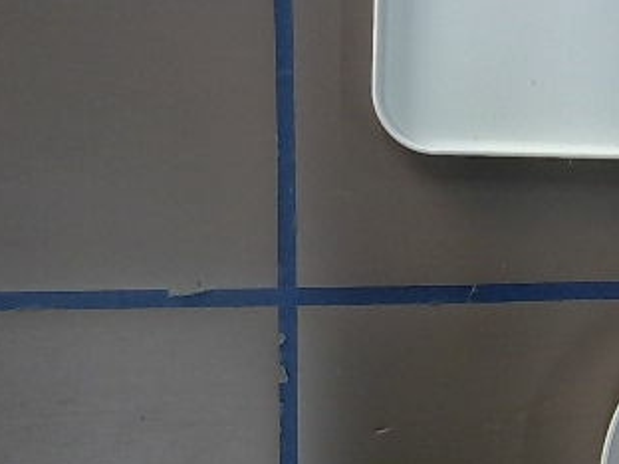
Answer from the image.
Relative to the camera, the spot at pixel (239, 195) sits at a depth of 19.6 inches.
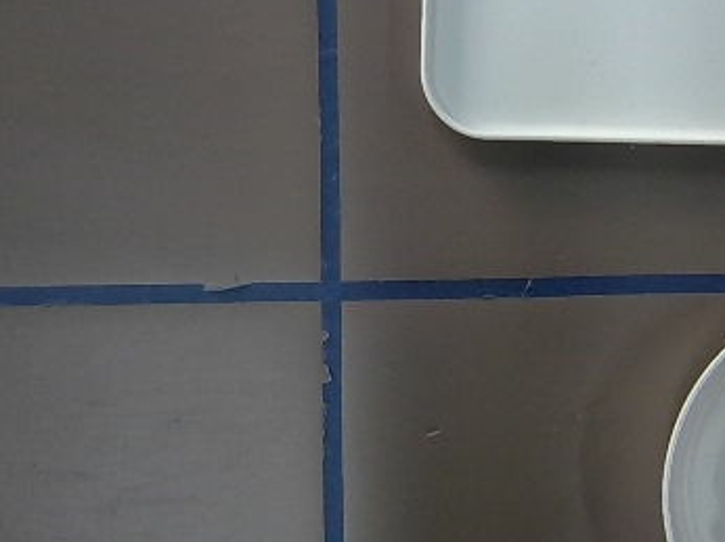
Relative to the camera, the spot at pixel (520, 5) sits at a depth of 19.2 inches.
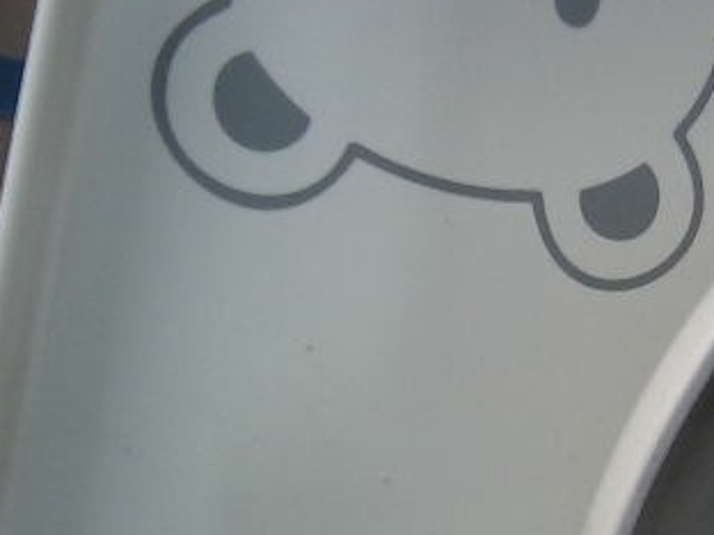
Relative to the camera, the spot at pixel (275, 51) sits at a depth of 7.3 inches.
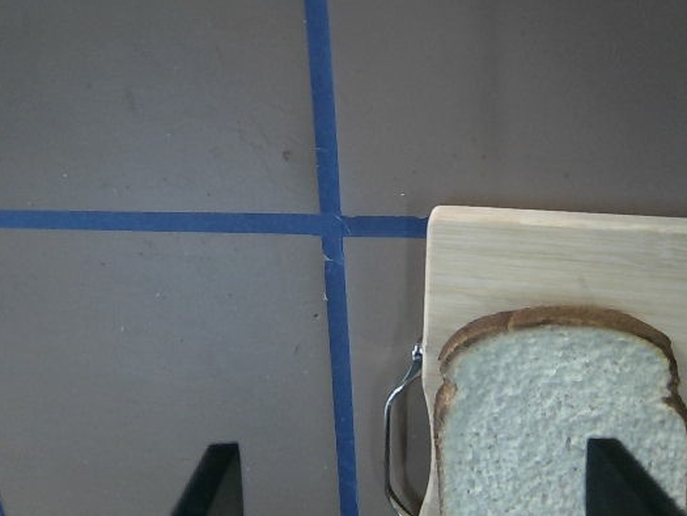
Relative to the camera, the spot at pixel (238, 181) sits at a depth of 11.0 inches.
